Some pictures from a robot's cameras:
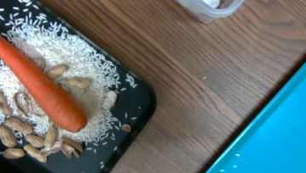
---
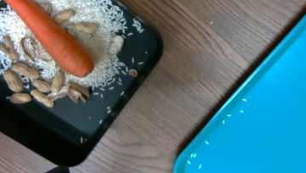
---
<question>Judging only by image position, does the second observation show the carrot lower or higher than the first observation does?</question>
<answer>Higher.</answer>
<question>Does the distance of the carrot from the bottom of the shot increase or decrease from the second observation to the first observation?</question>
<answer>Decrease.</answer>
